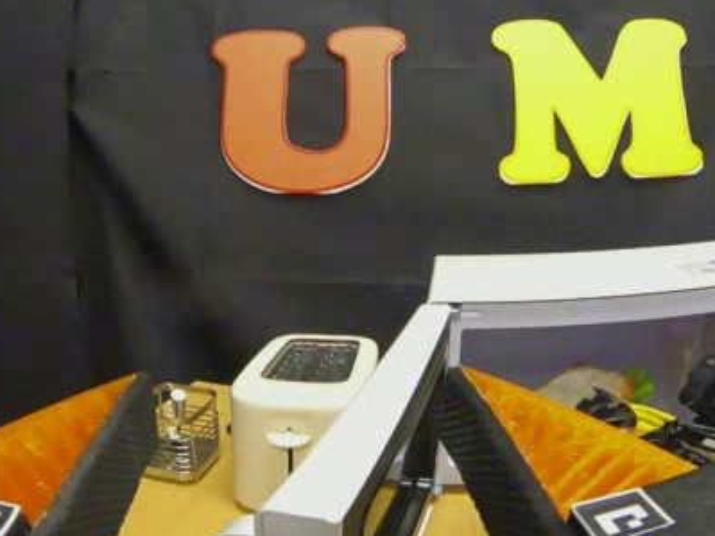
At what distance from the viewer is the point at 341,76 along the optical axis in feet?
2.707

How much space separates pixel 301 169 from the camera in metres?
0.847

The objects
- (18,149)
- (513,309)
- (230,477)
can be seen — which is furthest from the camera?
(18,149)

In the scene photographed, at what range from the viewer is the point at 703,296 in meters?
0.433

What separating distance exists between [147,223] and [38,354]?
0.313m

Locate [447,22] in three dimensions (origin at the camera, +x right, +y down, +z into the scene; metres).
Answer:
(0.148, -0.427, 0.810)

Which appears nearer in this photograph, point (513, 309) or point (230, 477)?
point (513, 309)

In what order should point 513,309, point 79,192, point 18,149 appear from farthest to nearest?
point 79,192 > point 18,149 > point 513,309

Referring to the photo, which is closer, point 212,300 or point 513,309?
point 513,309

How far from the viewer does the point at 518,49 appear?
0.808 metres

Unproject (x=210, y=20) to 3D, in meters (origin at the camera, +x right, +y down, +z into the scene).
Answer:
(-0.237, -0.445, 0.817)

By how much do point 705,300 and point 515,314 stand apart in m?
0.172

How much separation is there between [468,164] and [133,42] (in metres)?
0.587

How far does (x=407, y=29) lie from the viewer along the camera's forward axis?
32.09 inches

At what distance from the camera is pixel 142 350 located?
2.999 ft

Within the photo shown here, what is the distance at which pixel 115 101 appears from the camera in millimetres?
828

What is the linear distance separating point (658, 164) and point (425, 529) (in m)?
0.670

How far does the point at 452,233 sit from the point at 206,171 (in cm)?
39.1

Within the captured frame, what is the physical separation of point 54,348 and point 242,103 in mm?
557

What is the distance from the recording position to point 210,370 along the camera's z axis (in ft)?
2.996

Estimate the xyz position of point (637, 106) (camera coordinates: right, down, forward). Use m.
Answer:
(0.444, -0.259, 0.788)

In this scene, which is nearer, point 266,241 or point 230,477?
point 230,477

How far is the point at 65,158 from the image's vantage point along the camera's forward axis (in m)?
0.834
